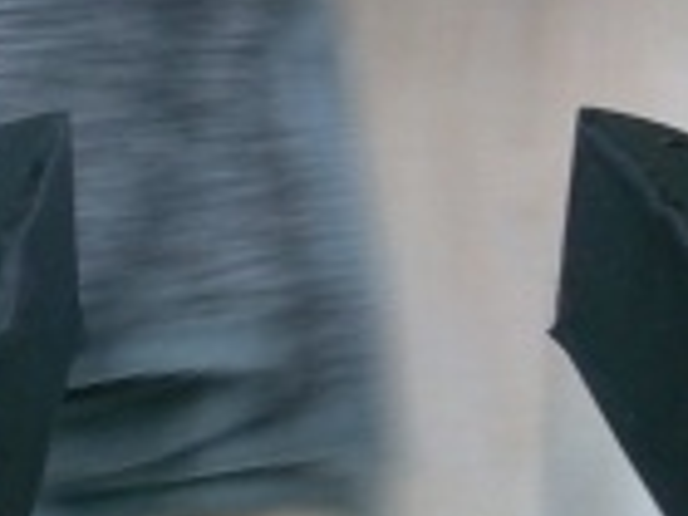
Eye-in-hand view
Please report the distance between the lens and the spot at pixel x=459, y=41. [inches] The depth of the spot at pixel x=459, y=41 is 7.5 in.
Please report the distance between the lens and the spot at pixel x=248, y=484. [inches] The depth of the spot at pixel x=248, y=484 is 5.7 in.
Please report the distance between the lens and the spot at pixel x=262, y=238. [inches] The depth of the spot at pixel x=262, y=238 is 5.7 in.
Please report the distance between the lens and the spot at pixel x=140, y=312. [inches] The depth of the spot at pixel x=140, y=312 is 5.0 in.
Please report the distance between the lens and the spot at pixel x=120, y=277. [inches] The depth of the spot at pixel x=120, y=277 is 5.2 in.
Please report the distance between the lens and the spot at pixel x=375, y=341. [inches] The depth of the spot at pixel x=375, y=341 is 6.3 in.
